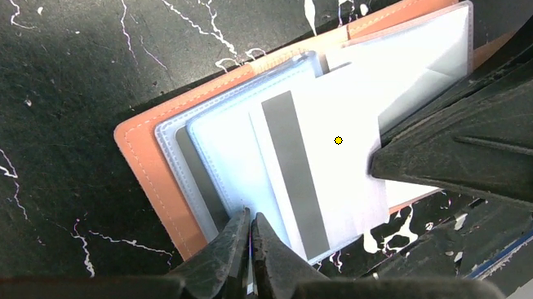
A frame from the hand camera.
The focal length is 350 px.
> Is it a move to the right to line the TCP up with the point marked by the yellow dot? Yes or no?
Yes
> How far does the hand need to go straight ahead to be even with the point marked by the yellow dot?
Around 28 mm
